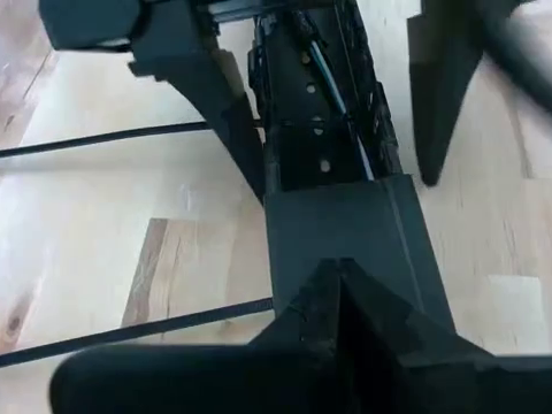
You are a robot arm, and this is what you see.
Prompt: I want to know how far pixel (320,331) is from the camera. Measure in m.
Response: It's 0.06m away.

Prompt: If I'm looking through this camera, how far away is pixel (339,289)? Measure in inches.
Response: 3in or so.

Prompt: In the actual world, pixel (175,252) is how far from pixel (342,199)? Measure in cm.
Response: Roughly 9cm in a straight line.

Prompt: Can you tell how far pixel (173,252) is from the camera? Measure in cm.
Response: About 18cm from the camera.

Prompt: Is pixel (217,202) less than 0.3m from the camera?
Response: Yes.

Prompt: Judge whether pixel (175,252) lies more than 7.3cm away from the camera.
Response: Yes.

